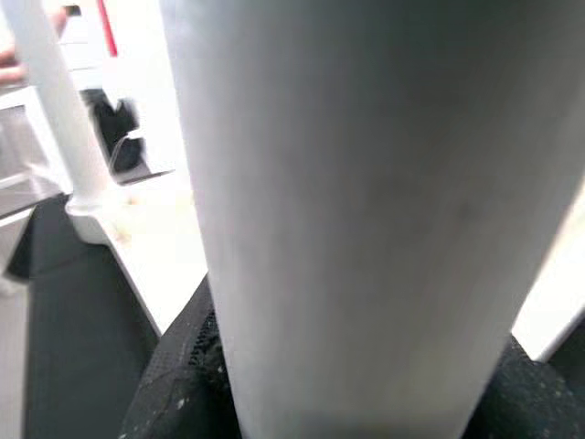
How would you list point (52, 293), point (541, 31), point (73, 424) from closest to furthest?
point (541, 31) < point (73, 424) < point (52, 293)

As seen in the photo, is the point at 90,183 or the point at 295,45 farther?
the point at 90,183

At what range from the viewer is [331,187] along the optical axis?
0.043 metres

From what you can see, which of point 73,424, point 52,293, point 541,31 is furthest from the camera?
point 52,293

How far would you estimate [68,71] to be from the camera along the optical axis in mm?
340

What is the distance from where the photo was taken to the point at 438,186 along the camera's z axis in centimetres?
4.2

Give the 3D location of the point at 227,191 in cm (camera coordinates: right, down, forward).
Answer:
(-0.9, -0.3, 4.9)

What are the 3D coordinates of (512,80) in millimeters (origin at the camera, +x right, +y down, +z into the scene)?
(22, -14, 37)

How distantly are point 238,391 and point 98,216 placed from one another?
0.354 m

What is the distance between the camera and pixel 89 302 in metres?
0.300

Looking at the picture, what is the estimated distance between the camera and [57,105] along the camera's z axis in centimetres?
34.8

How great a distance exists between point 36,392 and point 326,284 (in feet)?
0.915

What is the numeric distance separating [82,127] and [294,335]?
0.388 meters

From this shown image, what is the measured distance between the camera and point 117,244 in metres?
0.343

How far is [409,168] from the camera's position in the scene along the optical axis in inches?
1.63

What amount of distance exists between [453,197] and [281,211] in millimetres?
21

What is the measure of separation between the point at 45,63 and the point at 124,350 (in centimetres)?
26.4

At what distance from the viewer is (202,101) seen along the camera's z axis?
4.5 centimetres

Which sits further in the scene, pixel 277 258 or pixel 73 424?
pixel 73 424

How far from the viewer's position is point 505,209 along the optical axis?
4.4 centimetres

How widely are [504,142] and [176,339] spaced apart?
0.060 meters

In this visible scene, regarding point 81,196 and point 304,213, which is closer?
point 304,213

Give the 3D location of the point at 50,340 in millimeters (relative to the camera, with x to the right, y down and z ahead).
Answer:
(-181, 95, 273)
